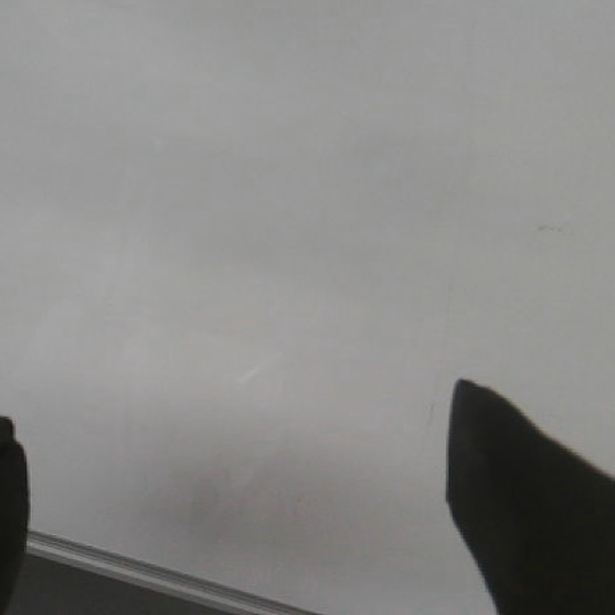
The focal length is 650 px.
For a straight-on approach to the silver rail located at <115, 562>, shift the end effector 70 mm to the left and 218 mm down.
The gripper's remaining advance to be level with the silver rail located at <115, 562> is 204 mm.
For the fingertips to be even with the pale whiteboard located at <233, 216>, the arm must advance 194 mm.
